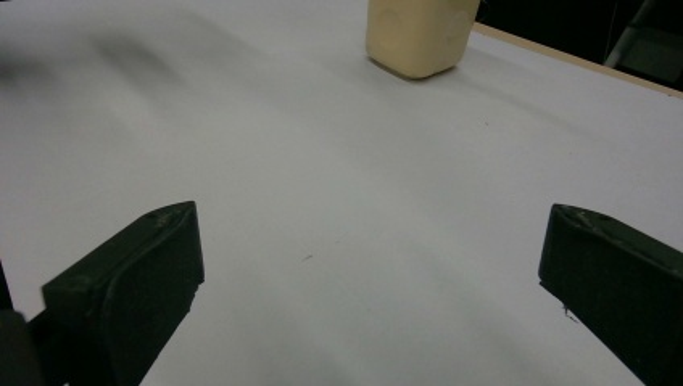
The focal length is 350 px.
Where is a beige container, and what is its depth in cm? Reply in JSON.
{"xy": [418, 28], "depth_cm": 30.0}
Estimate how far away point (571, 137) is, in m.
0.278
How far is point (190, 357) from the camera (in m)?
0.146
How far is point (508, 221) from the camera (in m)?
0.210
